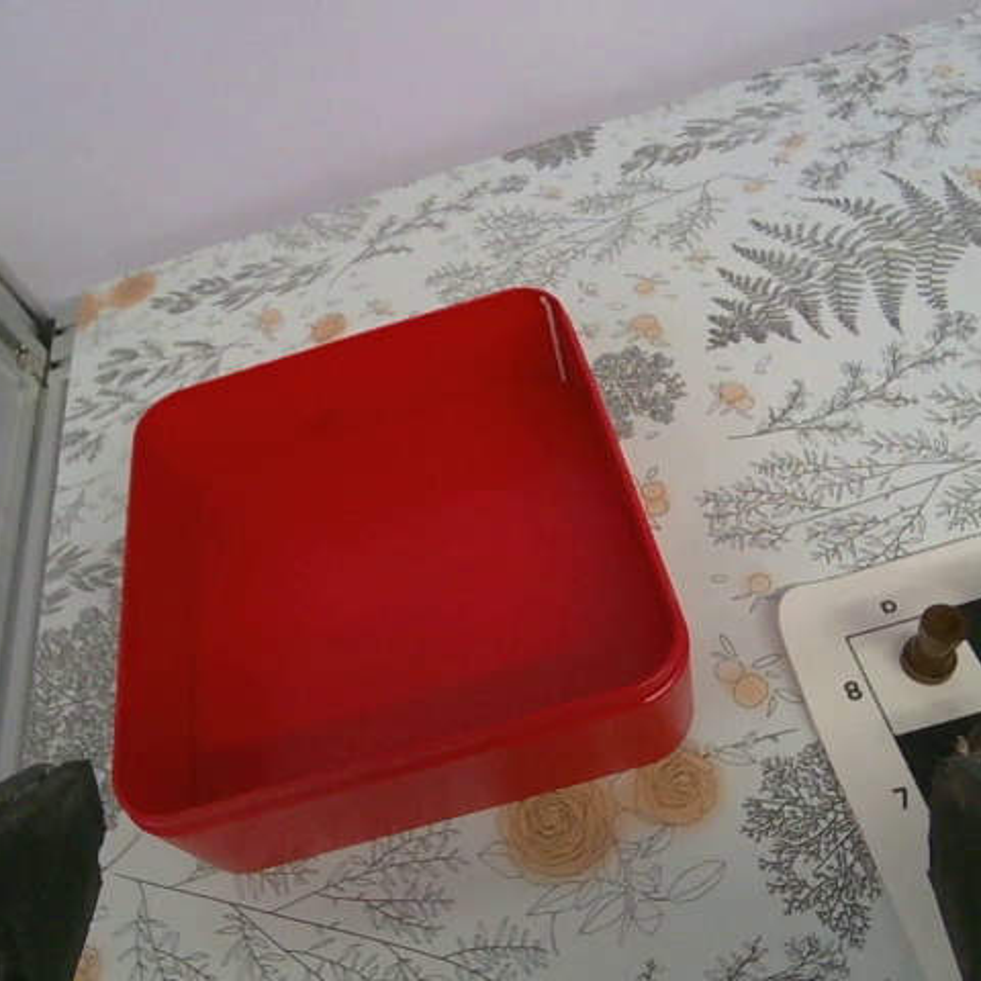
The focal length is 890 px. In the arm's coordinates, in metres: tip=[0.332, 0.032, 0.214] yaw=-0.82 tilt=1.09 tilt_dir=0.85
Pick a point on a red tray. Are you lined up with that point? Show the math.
Red tray: at (383, 573)
Where the gripper would land, going straight down: below the picture
Error right in the picture ≈ -0.093 m
Error up in the picture ≈ 0.159 m
Picture right, in the arm's axes = (cos(yaw), sin(yaw)) = (cos(-0.82), sin(-0.82)) = (0.682, -0.731)
Picture up, in the arm's axes = (-sin(yaw), cos(yaw)) = (0.731, 0.682)
Move = error right × picture right + error up × picture up = -0.093 × (0.682, -0.731) + 0.159 × (0.731, 0.682) = (0.053, 0.176) m
Target = tip + move = (0.332, 0.032) + (0.053, 0.176) = (0.385, 0.208) m
Distance to move = √(0.053² + 0.176²) = 0.184 m
Lined up (within 0.02 m)? 0.184 ≥ 0.02, so no
